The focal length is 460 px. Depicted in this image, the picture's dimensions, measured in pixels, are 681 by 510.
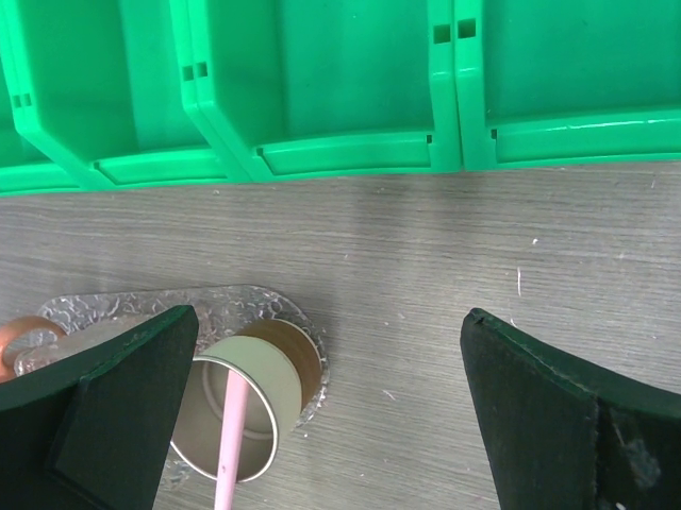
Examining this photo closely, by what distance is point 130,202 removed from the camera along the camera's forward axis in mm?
349

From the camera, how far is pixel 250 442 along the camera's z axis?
27.2cm

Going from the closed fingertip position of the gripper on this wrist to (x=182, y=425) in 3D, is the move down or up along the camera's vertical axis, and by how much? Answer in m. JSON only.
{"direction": "down", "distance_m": 0.083}

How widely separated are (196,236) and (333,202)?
111 mm

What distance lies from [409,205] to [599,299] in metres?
0.118

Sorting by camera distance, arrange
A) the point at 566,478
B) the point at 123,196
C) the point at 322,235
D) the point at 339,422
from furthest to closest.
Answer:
the point at 123,196, the point at 339,422, the point at 322,235, the point at 566,478

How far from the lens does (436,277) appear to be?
28.3cm

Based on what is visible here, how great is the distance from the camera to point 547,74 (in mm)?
240

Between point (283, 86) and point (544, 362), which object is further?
point (283, 86)

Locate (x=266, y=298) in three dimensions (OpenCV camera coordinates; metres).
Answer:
(-0.052, 0.030, 0.324)

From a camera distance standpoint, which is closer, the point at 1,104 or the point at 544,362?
the point at 544,362

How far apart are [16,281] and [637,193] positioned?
48.4 cm

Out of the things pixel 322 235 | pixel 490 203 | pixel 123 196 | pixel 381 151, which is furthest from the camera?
pixel 123 196

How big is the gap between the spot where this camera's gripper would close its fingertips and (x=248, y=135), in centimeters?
13.7

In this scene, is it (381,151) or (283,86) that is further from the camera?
(283,86)

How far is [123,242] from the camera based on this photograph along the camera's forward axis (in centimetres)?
35.9

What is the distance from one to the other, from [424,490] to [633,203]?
0.740 feet

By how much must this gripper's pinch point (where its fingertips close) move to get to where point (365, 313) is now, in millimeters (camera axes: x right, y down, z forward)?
(22, 19, 154)

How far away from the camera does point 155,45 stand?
31.2cm

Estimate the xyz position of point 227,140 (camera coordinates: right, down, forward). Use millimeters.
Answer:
(-60, -60, 241)

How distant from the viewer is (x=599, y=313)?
0.841ft

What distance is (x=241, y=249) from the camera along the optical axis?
12.80 inches

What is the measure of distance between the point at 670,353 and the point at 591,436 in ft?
0.730

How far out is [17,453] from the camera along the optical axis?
0.214 feet

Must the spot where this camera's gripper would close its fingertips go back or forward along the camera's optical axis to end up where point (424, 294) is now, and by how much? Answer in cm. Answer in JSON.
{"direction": "forward", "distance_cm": 13.9}

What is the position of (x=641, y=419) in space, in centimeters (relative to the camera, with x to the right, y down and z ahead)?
(4.1, 2.3, 6.3)

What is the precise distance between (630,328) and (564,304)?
36 millimetres
